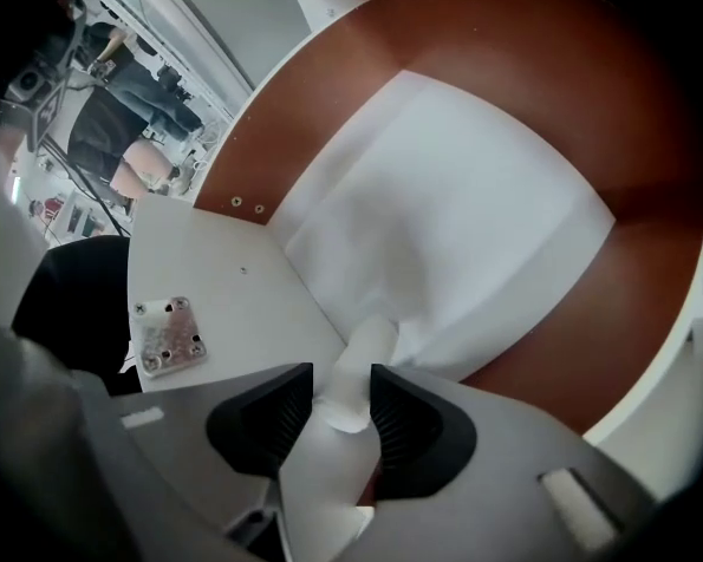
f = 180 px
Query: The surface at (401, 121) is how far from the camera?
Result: 14.1 centimeters.
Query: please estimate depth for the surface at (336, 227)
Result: 17.6 centimeters.
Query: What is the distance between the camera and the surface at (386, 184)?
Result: 15.2 centimeters.
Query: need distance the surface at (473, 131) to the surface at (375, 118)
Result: 10.0 centimeters.
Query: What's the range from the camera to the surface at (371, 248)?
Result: 16.1 centimeters.
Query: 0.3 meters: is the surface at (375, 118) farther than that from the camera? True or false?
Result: False.
